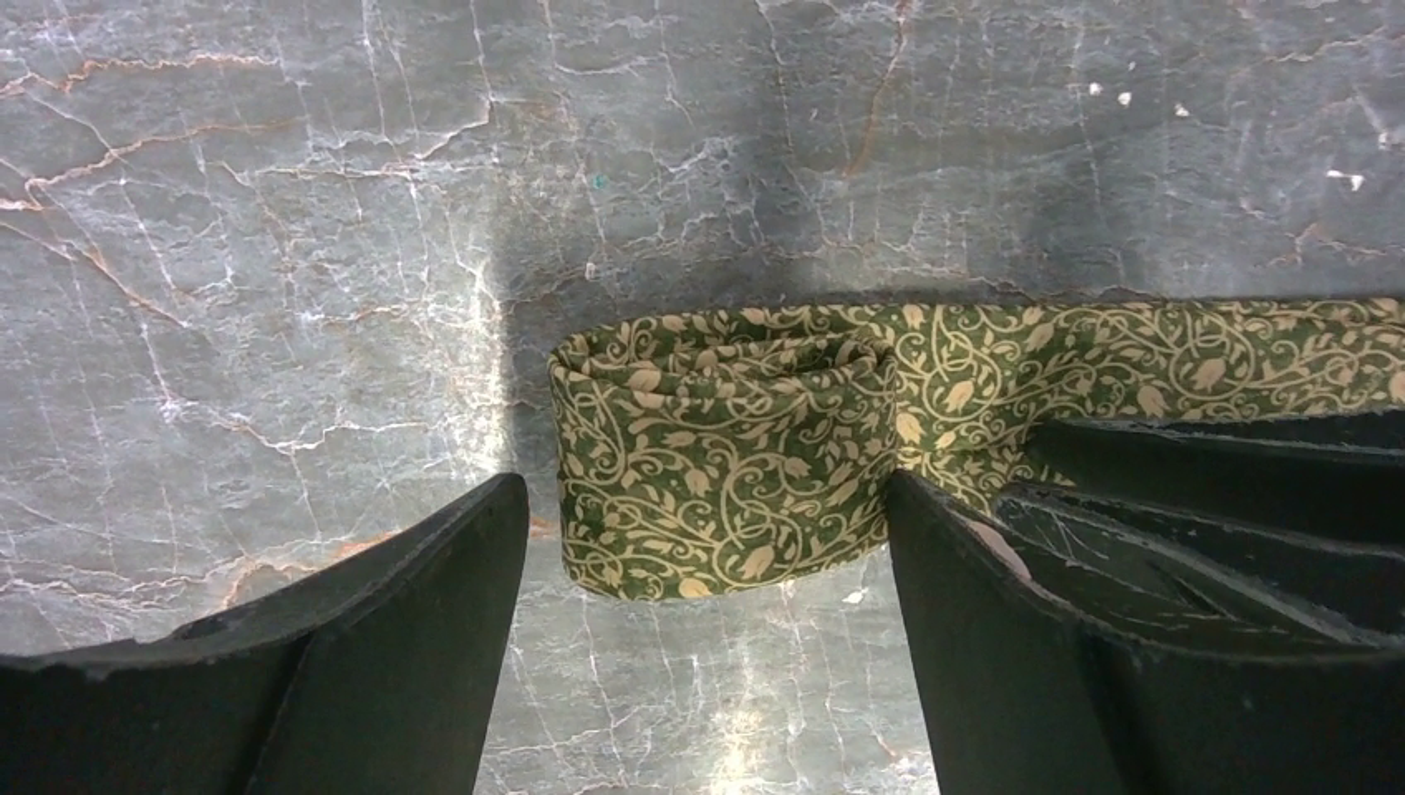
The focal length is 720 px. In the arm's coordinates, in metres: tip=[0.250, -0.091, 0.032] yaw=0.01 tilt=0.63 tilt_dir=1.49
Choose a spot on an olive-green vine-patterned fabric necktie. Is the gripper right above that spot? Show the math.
Olive-green vine-patterned fabric necktie: at (744, 418)
Going straight down, the gripper lands at: (704, 488)
Offset right in the picture ≈ 0.007 m
Offset up in the picture ≈ 0.020 m
Picture right, in the arm's axes = (cos(yaw), sin(yaw)) = (cos(0.01), sin(0.01)) = (1.000, 0.010)
Picture up, in the arm's axes = (-sin(yaw), cos(yaw)) = (-0.010, 1.000)
Move = offset right · picture right + offset up · picture up = 0.007 · (1.000, 0.010) + 0.020 · (-0.010, 1.000) = (0.007, 0.020) m
New position = tip + move = (0.250, -0.091) + (0.007, 0.020) = (0.257, -0.071) m
Length of the move = √(0.007² + 0.020²) = 0.021 m
Lined up (within 0.02 m)? 0.021 ≥ 0.02, so no
